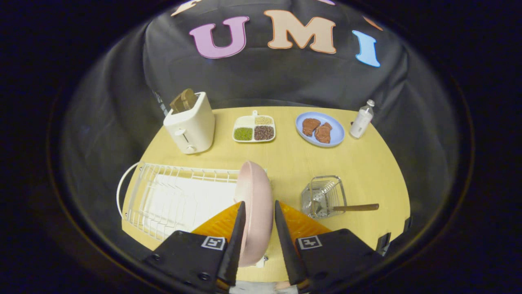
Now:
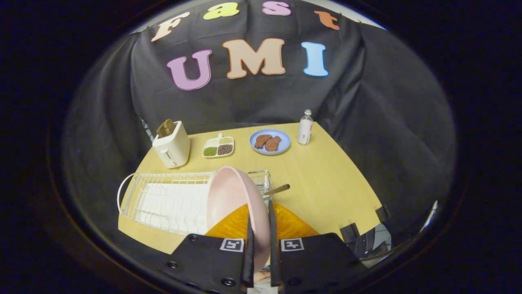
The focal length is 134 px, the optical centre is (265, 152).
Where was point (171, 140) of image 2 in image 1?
[191, 117]
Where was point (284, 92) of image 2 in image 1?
[334, 73]
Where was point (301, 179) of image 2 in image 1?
[356, 183]
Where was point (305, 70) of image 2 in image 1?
[357, 56]
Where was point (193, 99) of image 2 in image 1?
[220, 68]
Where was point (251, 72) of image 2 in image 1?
[297, 45]
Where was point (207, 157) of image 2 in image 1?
[239, 141]
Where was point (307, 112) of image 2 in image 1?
[370, 102]
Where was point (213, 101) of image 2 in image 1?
[247, 73]
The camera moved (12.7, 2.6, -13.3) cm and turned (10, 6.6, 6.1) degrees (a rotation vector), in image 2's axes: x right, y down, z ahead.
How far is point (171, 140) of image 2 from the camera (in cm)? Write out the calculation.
Same point in image 1: (191, 117)
Lens distortion: too large to triangulate
Depth by eye ~ 46.5 cm
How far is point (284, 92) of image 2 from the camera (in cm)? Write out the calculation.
Same point in image 1: (334, 73)
Lens distortion: too large to triangulate
Depth by eye ~ 75.5 cm
